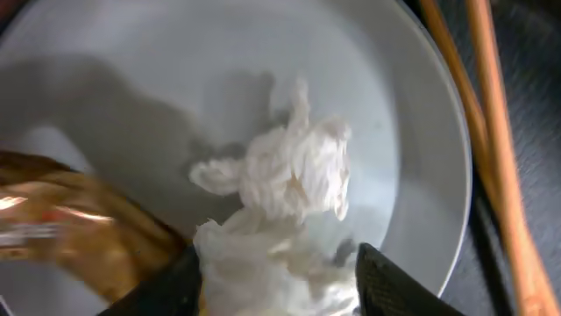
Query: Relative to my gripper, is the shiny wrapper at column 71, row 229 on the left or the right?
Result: Left.
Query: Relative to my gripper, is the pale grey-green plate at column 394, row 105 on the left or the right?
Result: Right.
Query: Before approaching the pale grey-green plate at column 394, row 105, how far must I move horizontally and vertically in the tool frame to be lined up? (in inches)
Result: Go 2.0 in to the right and 1.5 in up.
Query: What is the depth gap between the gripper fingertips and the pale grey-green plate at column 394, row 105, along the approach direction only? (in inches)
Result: 2.1 in ahead.
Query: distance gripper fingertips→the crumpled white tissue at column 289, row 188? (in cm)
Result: About 2.9 cm straight-line.
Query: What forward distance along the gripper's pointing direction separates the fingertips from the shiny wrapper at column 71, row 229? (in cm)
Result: 1.3 cm ahead.
